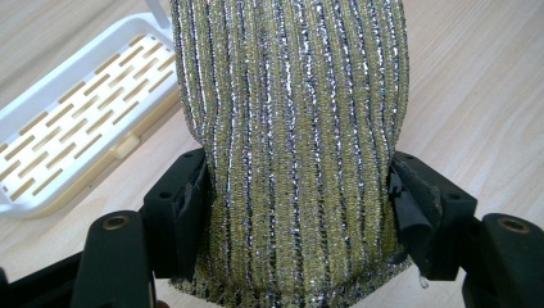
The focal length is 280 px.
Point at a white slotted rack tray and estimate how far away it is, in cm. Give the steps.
Pixel: (76, 121)
Endpoints: (48, 75), (114, 159)
Span in pixels = sqrt((114 - 48)**2 + (159 - 75)**2) = 107 px
True span ~ 7.5 cm
Distance from the camera = focal length * true span / span in pixels = 280 * 7.5 / 107 = 19.6 cm
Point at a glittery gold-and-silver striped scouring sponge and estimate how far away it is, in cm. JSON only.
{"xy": [293, 66], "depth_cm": 8.0}
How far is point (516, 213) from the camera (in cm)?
16.3
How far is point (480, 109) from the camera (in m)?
0.185
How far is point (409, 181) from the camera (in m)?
0.077
